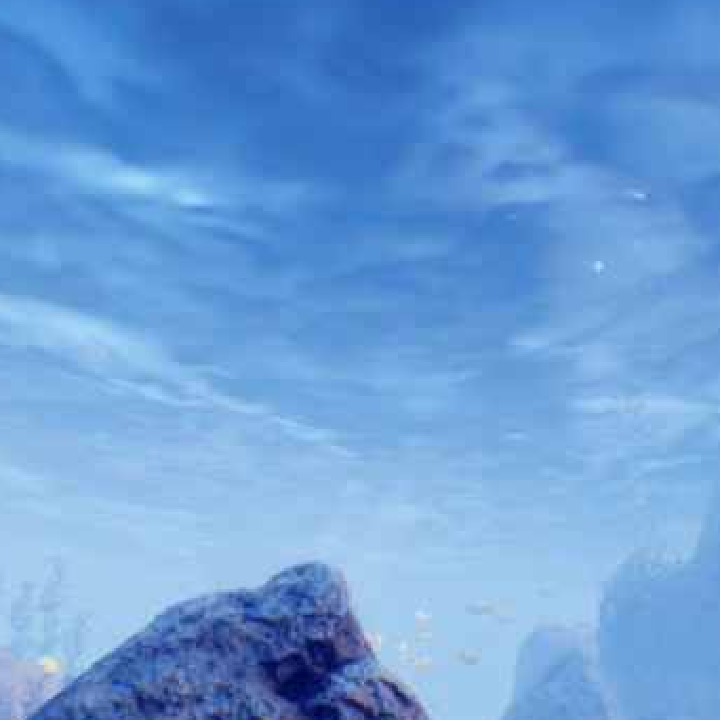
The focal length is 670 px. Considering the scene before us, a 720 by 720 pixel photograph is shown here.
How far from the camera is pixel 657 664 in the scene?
17.8m

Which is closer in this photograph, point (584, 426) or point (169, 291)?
point (169, 291)

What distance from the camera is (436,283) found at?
1565cm

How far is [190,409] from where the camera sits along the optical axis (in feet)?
80.4

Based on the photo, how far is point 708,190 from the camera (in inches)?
468

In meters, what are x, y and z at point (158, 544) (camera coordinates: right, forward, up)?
(-13.90, 49.21, -13.29)

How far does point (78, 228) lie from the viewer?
1544 centimetres

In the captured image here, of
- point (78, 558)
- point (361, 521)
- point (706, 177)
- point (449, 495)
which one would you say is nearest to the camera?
point (706, 177)

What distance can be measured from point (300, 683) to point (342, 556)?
46874mm

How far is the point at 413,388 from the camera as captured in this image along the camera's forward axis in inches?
828

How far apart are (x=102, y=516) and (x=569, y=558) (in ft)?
97.8

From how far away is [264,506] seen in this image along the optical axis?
3657 cm

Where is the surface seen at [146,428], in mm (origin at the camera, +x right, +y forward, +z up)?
(-7887, 26749, -2736)

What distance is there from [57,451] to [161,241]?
18435 millimetres

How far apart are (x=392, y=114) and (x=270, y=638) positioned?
9485mm

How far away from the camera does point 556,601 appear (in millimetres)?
63170

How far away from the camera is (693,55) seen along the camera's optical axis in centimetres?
961

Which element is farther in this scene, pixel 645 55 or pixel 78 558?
pixel 78 558

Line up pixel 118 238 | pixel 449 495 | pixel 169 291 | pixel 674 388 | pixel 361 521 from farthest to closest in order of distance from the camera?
pixel 361 521 > pixel 449 495 > pixel 674 388 > pixel 169 291 > pixel 118 238

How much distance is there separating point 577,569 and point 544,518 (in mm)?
15703

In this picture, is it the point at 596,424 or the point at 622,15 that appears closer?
the point at 622,15

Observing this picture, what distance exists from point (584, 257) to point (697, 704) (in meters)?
12.0

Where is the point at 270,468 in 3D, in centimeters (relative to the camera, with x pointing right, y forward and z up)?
(-374, 3013, -490)
